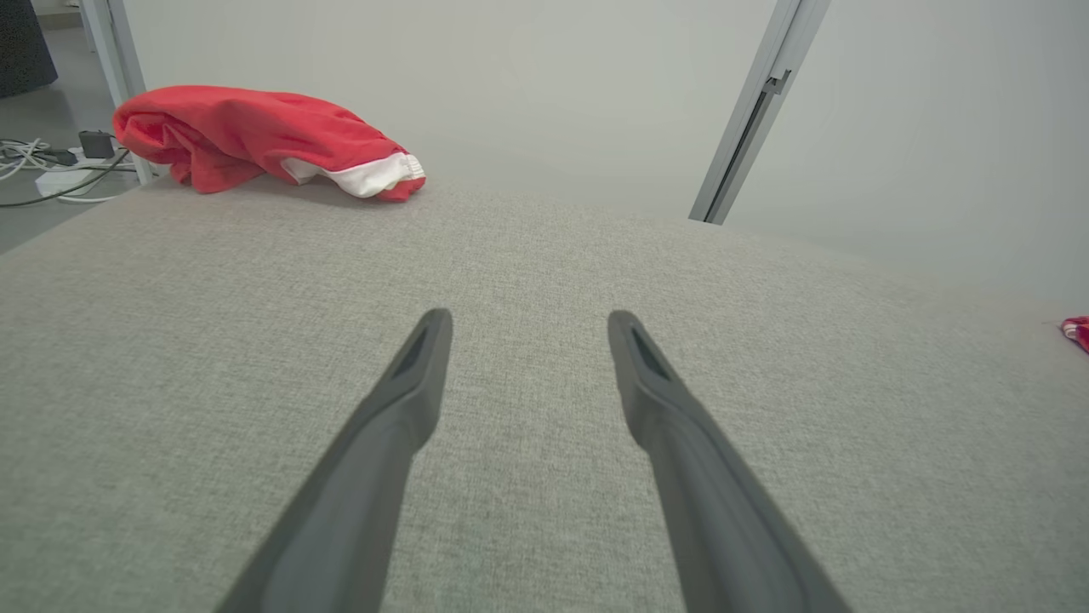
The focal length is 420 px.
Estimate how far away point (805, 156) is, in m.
0.671
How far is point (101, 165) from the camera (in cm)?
99.7
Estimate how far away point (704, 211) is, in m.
0.743
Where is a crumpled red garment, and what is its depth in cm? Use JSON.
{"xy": [255, 135], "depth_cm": 29.4}
